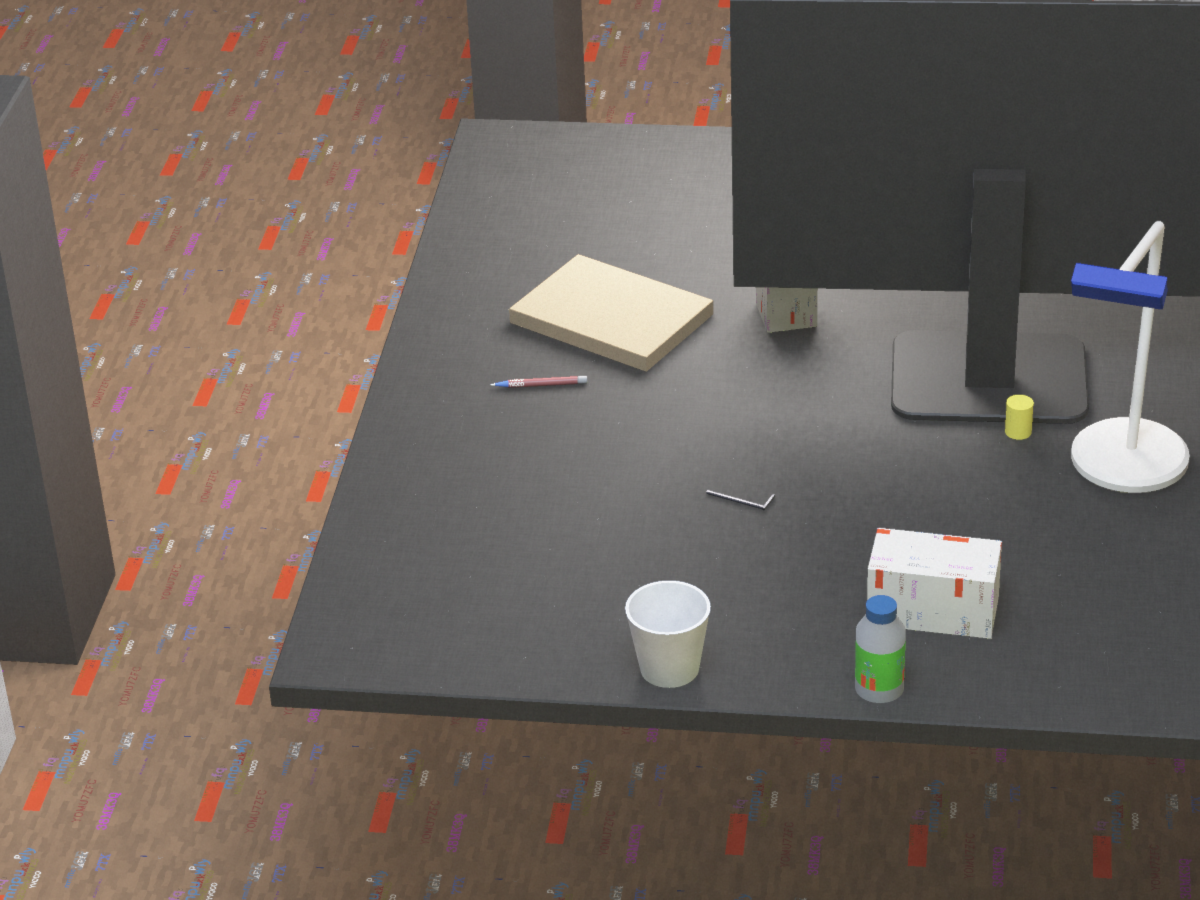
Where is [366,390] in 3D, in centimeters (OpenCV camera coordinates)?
(-37.0, -9.4, 458.2)

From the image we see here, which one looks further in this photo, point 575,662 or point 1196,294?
point 1196,294

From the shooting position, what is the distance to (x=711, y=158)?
372.3 cm

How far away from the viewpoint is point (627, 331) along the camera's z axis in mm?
3367

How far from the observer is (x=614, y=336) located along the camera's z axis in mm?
3360

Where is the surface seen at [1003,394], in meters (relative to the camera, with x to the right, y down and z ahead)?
(0.454, -0.062, 3.255)

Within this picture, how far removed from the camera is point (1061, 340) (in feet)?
10.951

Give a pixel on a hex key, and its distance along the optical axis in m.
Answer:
[742, 501], 3.122 m

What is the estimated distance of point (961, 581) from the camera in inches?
113.80

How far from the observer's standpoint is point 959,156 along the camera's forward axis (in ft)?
10.255

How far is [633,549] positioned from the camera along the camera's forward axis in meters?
3.067

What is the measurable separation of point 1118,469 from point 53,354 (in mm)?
1509

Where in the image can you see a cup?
(668, 631)

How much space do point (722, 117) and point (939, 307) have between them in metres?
1.884

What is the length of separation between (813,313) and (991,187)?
0.344 metres

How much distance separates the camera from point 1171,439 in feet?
10.367

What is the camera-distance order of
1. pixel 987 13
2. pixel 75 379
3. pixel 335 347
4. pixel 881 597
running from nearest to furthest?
1. pixel 881 597
2. pixel 987 13
3. pixel 75 379
4. pixel 335 347

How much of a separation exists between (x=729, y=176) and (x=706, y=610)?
3.178ft
